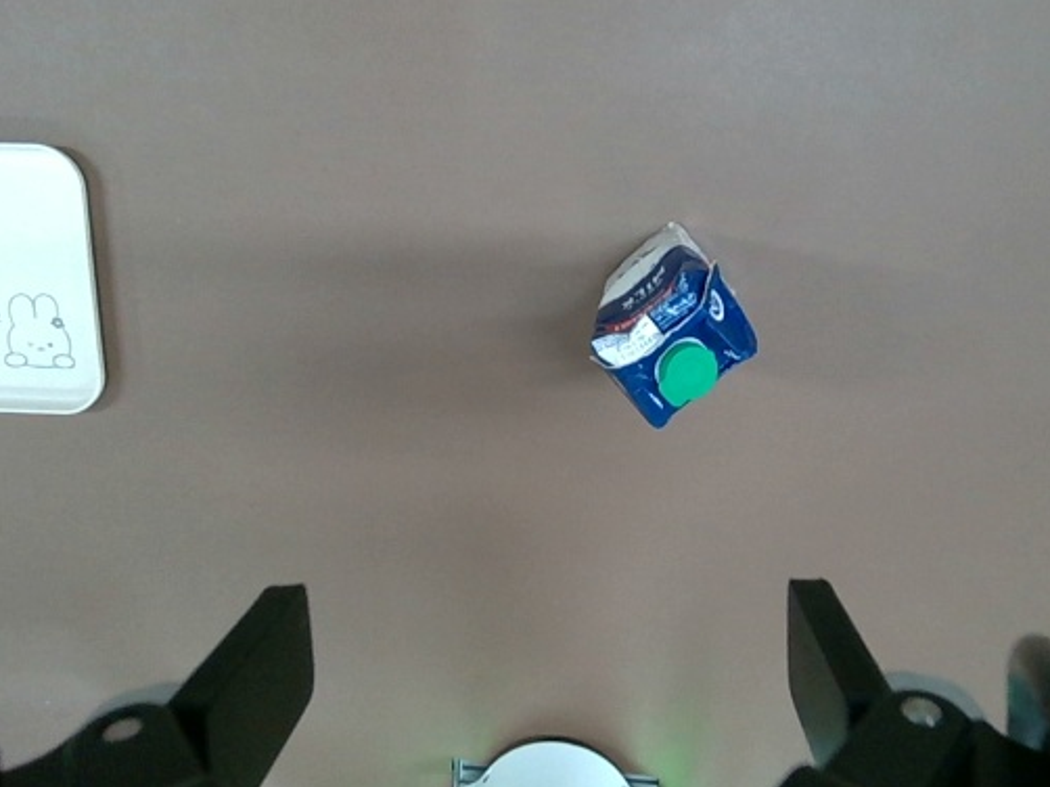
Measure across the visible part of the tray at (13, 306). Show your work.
Actual size ≈ 22.1 cm
Opposite edges: (16, 145), (16, 411)
Size in pixels = 411 - 145 = 266 px
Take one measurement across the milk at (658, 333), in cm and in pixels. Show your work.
Actual size ≈ 8.3 cm
Opposite edges: (611, 376), (720, 279)
Size in pixels = √((720 - 611)² + (376 - 279)²) = 146 px
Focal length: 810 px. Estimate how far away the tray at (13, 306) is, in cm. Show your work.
Depth = focal length · actual size / size in pixels = 810 · 22.1 / 266 = 67.3 cm
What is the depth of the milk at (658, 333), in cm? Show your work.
Depth = focal length · actual size / size in pixels = 810 · 8.3 / 146 = 46.0 cm
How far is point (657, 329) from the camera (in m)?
0.43
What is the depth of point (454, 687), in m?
0.72
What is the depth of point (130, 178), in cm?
63.5
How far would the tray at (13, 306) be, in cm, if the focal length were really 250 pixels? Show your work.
Depth = focal length · actual size / size in pixels = 250 · 22.1 / 266 = 20.8 cm
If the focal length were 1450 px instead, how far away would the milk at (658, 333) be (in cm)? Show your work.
Depth = focal length · actual size / size in pixels = 1450 · 8.3 / 146 = 82.4 cm
